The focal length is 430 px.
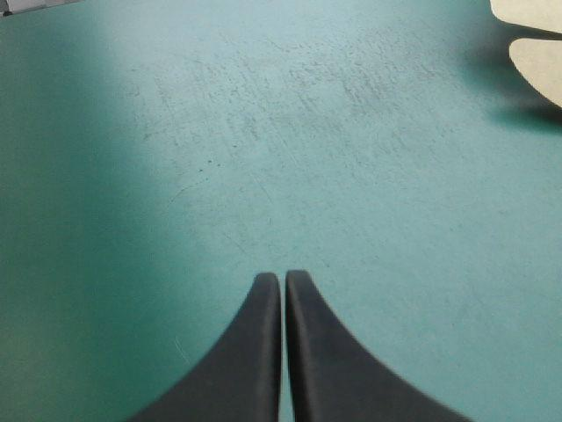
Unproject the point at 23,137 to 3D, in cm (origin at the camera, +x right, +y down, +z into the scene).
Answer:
(-26.2, -5.3, 45.2)

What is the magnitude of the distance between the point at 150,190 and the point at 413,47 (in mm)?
357

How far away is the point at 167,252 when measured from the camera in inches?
13.47

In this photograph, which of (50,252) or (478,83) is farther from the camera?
(478,83)

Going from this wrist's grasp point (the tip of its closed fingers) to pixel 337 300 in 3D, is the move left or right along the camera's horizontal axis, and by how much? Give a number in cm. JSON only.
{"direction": "right", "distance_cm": 4.1}

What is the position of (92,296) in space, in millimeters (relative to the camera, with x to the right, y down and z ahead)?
(-135, 78, 320)

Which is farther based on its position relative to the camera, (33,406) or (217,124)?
(217,124)

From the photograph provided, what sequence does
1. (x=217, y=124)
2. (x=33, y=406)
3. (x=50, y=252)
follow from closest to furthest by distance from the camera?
(x=33, y=406) < (x=50, y=252) < (x=217, y=124)

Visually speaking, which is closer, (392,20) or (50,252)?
(50,252)

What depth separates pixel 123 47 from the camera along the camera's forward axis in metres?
0.57

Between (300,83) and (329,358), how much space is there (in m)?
0.44

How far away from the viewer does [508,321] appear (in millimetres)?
289

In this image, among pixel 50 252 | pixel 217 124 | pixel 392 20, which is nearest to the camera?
pixel 50 252

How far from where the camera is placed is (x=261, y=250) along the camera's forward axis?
13.34 inches

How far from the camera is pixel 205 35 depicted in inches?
22.84

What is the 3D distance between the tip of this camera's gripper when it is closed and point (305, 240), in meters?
0.22

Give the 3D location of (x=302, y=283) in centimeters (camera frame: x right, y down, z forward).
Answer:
(0.6, 2.3, 10.8)

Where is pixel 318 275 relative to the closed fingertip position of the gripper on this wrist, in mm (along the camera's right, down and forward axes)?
(28, 32, 200)

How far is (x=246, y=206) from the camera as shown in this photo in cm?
37.1

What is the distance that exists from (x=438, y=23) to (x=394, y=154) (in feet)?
0.87

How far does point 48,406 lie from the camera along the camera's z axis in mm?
270

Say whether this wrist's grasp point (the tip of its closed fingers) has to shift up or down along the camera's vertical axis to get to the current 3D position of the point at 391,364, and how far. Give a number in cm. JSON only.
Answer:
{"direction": "down", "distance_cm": 7.8}

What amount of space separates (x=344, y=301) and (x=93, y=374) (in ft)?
0.56

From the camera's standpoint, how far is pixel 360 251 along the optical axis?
332 mm

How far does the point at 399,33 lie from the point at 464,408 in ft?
1.46

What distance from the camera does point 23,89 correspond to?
0.51 meters

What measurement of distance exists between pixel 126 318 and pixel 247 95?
272mm
